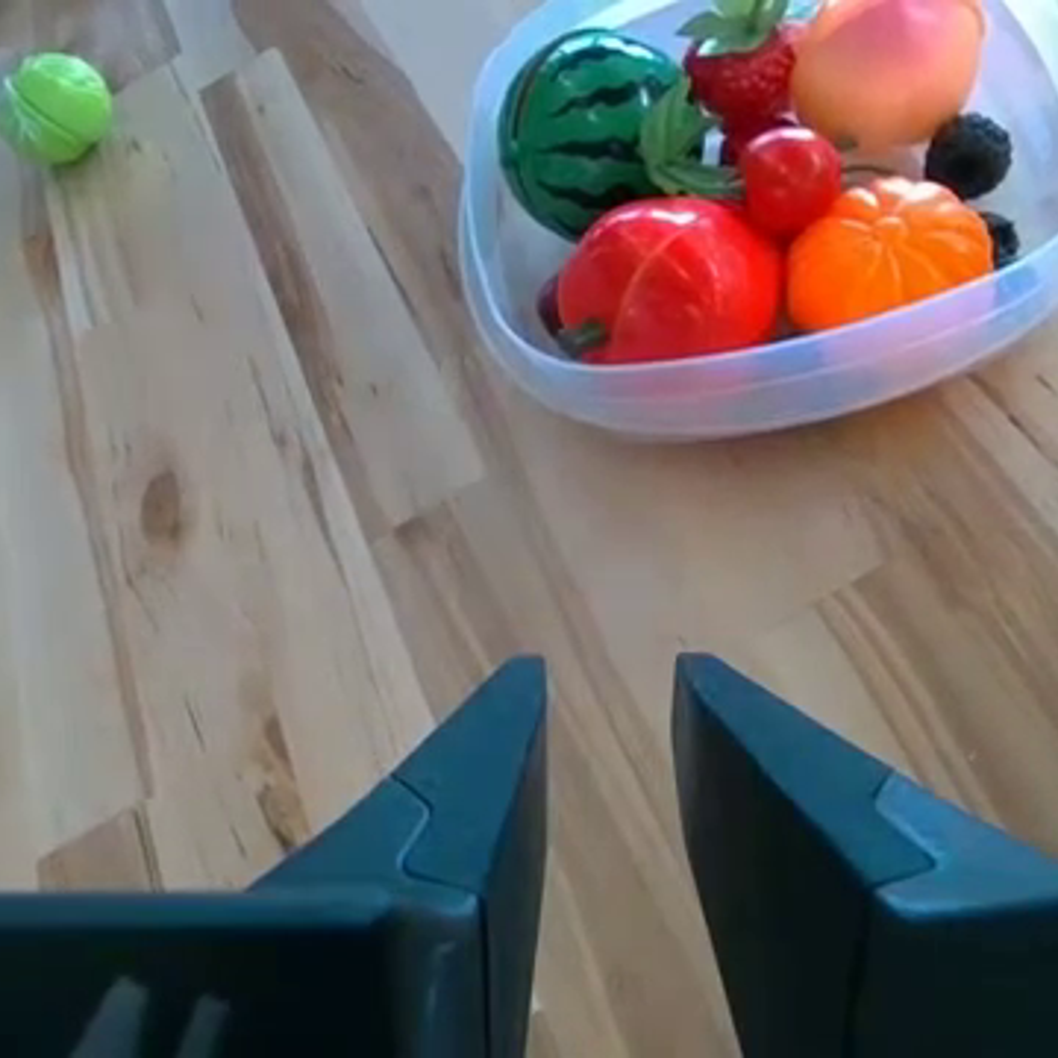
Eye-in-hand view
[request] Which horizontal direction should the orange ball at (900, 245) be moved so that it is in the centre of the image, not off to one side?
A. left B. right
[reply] A.
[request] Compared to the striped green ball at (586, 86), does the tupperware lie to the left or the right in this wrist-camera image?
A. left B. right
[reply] B.
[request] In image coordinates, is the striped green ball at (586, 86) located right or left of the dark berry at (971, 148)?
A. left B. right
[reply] A.
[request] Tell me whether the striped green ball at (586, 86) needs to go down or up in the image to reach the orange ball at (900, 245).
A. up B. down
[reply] B.
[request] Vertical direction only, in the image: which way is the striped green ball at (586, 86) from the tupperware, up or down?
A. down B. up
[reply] B.
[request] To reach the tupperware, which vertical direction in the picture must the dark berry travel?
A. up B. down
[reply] B.
